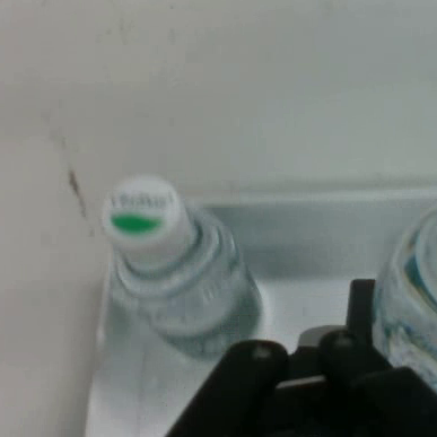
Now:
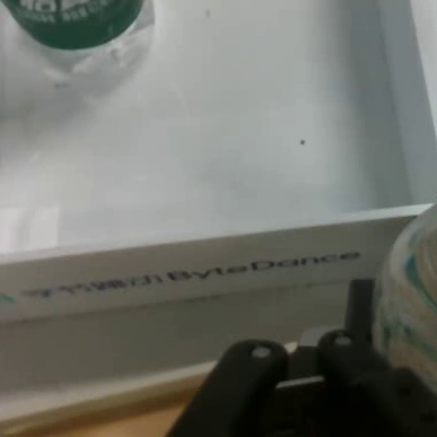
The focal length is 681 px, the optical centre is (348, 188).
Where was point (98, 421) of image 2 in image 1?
out of view
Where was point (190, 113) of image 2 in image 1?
hidden
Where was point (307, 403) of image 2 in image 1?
moved
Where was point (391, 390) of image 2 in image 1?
on the gripper
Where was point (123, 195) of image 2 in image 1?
out of view
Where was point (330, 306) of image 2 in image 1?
out of view
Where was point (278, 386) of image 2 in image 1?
on the gripper
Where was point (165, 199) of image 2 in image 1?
out of view
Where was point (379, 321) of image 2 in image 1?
moved
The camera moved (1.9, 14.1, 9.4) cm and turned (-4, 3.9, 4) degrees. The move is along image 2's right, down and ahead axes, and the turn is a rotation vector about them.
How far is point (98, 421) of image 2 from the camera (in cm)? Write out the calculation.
Same point in image 1: out of view, so can't triangulate
Depth: about 27.5 cm
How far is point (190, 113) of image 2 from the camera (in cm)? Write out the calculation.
Same point in image 1: hidden, so can't triangulate
Depth: about 32.9 cm
